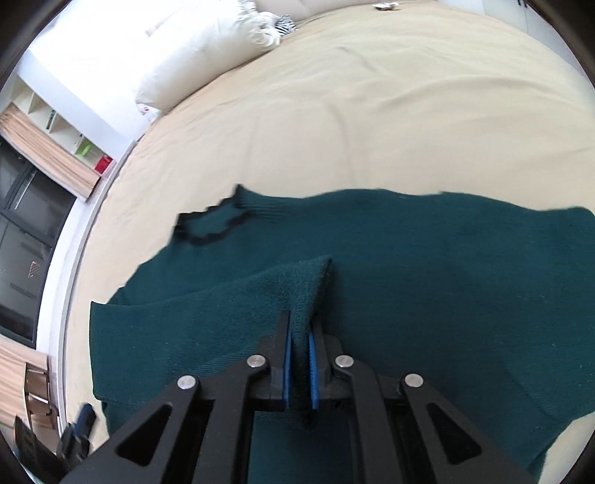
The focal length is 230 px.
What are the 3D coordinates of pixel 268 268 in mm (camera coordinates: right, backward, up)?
(-20, -155, -6)

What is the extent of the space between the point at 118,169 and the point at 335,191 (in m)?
1.751

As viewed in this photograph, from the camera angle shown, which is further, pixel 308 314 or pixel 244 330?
pixel 244 330

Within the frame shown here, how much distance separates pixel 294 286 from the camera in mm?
126

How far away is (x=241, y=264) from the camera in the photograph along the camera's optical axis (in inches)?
6.69

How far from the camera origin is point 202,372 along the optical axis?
131 millimetres

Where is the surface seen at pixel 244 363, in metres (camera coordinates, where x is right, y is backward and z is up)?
(-0.019, -0.075, -0.037)

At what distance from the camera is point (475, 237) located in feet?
0.338

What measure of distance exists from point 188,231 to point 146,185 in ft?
0.979

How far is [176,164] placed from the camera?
0.348 metres

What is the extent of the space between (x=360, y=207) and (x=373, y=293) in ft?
0.196

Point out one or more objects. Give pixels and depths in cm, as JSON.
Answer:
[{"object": "bed", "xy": [372, 111], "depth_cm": 19.2}]

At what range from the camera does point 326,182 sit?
17.7 centimetres

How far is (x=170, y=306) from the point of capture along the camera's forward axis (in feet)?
0.576

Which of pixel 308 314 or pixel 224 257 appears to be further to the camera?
pixel 224 257

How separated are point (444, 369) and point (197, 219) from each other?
238mm

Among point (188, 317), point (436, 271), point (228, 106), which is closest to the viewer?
point (436, 271)

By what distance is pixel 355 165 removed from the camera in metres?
0.171
